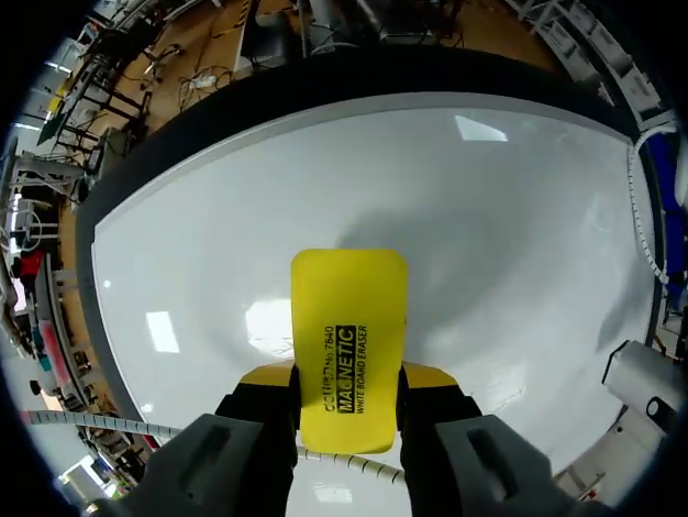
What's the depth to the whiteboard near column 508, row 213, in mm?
It's about 135 mm away.

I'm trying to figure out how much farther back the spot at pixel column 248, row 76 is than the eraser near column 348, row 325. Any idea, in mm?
Roughly 66 mm farther from the camera.

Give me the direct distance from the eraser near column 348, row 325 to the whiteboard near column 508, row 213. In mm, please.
About 139 mm.

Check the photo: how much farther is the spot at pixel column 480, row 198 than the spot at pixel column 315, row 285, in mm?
My estimate is 48 mm.

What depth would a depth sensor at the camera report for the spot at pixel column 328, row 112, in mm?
About 146 mm from the camera.

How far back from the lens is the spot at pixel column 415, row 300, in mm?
It's about 145 mm away.

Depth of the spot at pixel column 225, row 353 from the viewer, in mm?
Somewhere near 162 mm.

